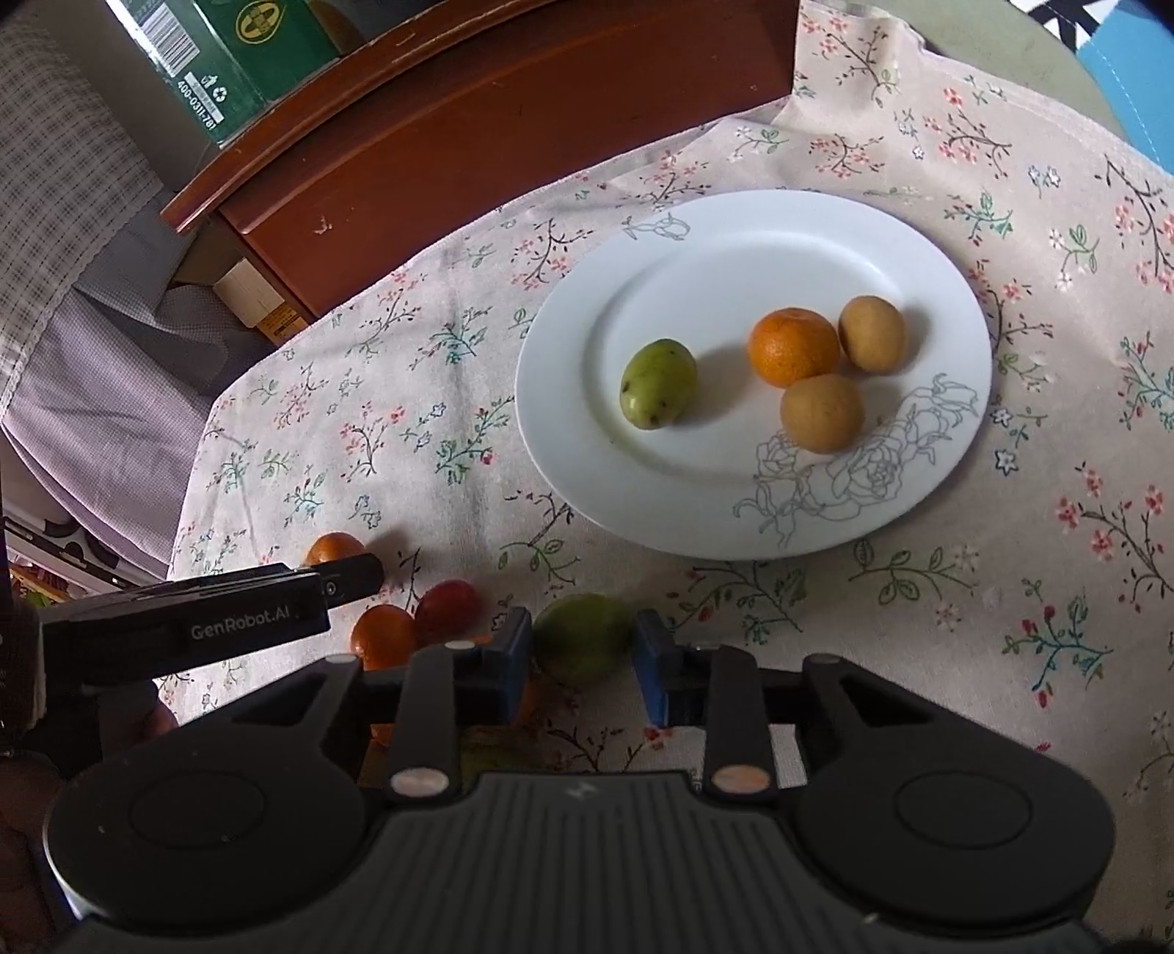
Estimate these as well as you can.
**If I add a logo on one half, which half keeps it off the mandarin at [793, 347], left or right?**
Left

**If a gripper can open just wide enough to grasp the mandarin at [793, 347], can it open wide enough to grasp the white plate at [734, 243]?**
No

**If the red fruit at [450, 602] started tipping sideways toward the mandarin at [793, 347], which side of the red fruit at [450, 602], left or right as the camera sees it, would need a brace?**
Right

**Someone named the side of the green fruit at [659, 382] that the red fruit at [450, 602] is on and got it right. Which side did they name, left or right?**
Left

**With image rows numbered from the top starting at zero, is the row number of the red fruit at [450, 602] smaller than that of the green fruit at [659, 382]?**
No

